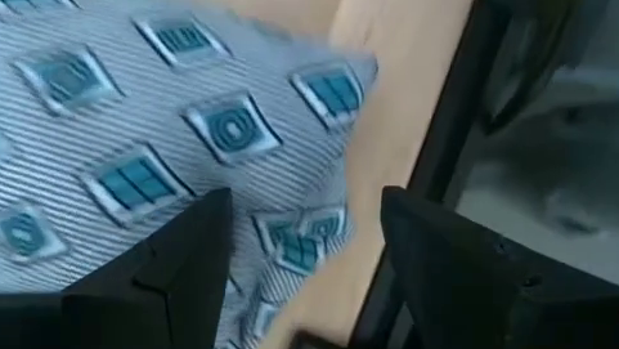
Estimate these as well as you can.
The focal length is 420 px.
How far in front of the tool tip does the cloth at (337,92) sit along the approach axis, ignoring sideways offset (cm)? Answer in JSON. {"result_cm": 2.1}
